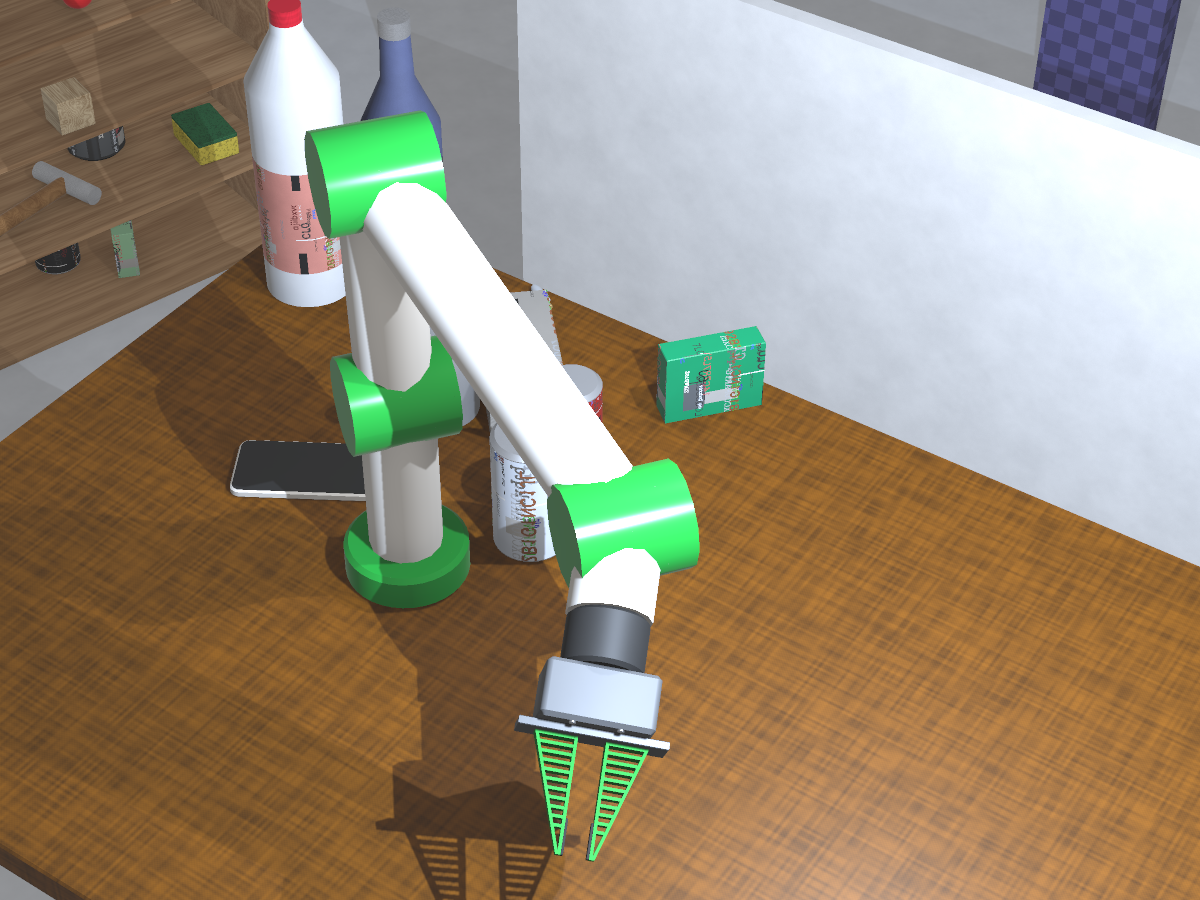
Prompt: Please tell me the depth of point (438,181) as seen from the camera.
[A] 1.69 metres
[B] 1.16 metres
[C] 2.46 metres
Response: [A]

Prompt: Looking at this photo, what's the depth of the phone at (297,471)?
[A] 6.17 metres
[B] 3.55 metres
[C] 2.05 metres
Response: [C]

Prompt: Is the separation between point (314,237) and the camera under 0.9 metres?
[A] No
[B] Yes
Response: [A]

Prompt: What's the length of the vector from the phone at (297,471) to the bottle at (278,127)?
[A] 0.19 metres
[B] 0.11 metres
[C] 0.54 metres
[D] 0.32 metres
Response: [D]

Prompt: The box at (710,374) is how far from the camera?
[A] 3.63 metres
[B] 6.32 metres
[C] 2.09 metres
Response: [C]

Prompt: which is nearer, point (638,83) or the bottle at (278,127)
[A] the bottle at (278,127)
[B] point (638,83)
Response: [A]

